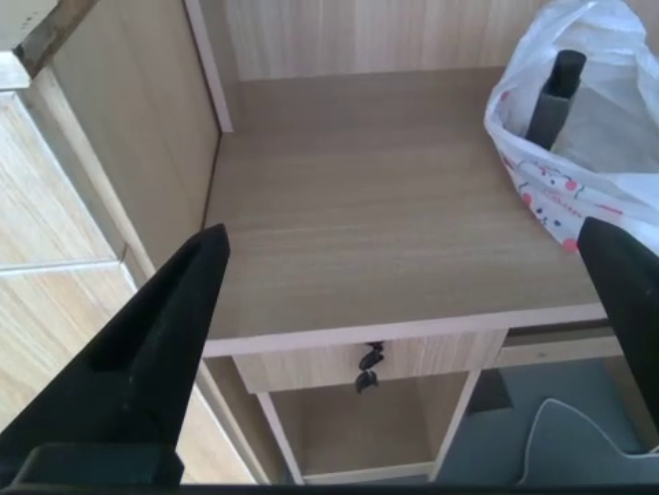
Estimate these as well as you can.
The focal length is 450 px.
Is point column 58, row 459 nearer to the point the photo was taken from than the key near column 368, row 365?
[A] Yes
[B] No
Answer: A
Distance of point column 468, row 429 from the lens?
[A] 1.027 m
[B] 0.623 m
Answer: A
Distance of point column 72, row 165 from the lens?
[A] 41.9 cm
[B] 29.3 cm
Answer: B
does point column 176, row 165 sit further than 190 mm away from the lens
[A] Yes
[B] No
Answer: A
